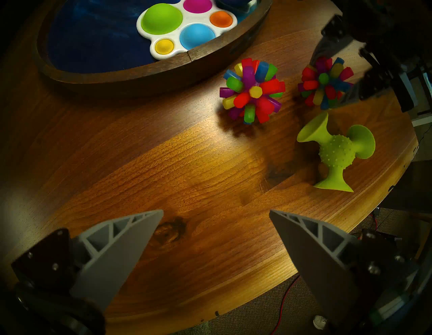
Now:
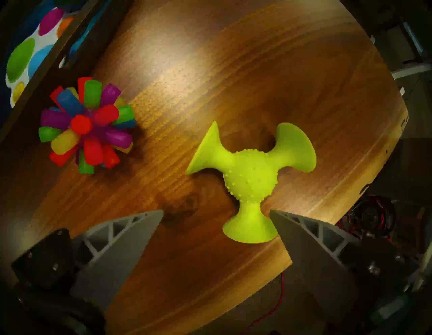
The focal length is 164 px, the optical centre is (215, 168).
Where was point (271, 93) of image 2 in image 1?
[343, 108]
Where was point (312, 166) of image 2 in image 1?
[372, 153]
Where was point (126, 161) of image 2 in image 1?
[250, 128]
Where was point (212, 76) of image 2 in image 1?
hidden
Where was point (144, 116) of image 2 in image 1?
hidden
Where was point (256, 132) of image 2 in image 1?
[334, 130]
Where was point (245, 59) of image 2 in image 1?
hidden
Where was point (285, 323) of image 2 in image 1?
out of view
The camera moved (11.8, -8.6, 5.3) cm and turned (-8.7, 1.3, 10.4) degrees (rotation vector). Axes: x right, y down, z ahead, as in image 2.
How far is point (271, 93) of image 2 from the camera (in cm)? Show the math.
Same point in image 1: (343, 108)
Lens distortion: too large to triangulate
Depth ≈ 16.7 cm
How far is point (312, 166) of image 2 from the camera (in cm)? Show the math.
Same point in image 1: (372, 153)
Lens distortion: too large to triangulate
Depth ≈ 13.5 cm
